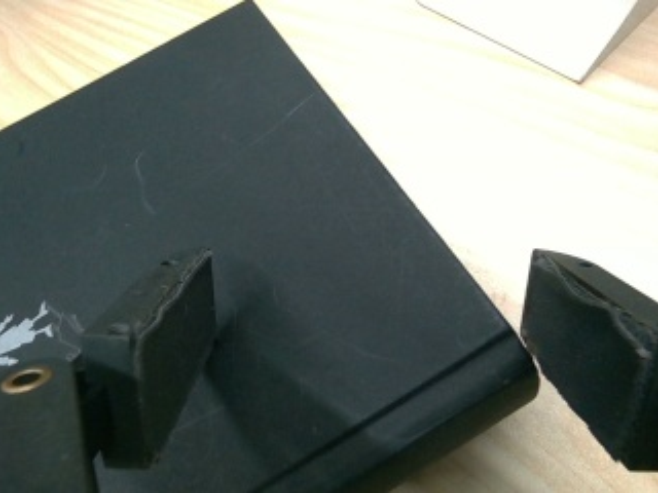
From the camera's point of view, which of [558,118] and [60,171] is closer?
[60,171]

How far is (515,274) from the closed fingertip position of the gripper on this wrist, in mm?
54

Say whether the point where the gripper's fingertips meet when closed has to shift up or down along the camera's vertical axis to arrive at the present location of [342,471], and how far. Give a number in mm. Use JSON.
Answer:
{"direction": "down", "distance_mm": 33}

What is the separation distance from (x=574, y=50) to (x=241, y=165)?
13.1cm

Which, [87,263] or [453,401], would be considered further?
[87,263]

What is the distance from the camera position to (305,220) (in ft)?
0.334

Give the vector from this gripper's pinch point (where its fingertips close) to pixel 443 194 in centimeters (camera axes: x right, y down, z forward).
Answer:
(3.0, -2.4, 4.0)

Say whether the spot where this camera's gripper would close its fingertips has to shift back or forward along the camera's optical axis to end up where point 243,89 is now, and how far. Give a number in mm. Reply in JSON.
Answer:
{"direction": "forward", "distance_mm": 21}

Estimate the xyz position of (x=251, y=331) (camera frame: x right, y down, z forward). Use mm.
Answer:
(-16, 18, 93)

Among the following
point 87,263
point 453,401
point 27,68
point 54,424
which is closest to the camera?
point 54,424

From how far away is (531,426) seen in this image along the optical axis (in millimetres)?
119

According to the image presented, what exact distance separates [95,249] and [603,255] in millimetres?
143

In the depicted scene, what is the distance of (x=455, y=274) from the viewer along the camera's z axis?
9.1cm

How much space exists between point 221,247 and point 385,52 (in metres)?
0.124

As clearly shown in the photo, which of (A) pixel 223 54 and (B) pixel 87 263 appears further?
(A) pixel 223 54

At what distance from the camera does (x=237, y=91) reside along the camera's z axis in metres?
0.134

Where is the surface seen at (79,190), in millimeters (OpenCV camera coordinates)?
(-69, -16, 123)

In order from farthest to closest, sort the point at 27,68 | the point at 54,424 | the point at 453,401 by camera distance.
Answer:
the point at 27,68
the point at 453,401
the point at 54,424

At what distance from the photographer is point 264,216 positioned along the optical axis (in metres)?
0.105

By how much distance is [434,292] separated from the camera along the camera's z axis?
90mm

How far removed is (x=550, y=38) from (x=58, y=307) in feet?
0.604

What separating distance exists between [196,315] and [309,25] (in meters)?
0.161

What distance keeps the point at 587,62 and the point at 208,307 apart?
6.20 inches

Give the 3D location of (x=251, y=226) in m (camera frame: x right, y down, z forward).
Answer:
(-0.018, -0.005, 0.104)

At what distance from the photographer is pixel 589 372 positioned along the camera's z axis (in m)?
0.074

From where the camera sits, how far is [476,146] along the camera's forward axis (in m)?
0.158

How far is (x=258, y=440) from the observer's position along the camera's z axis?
83 mm
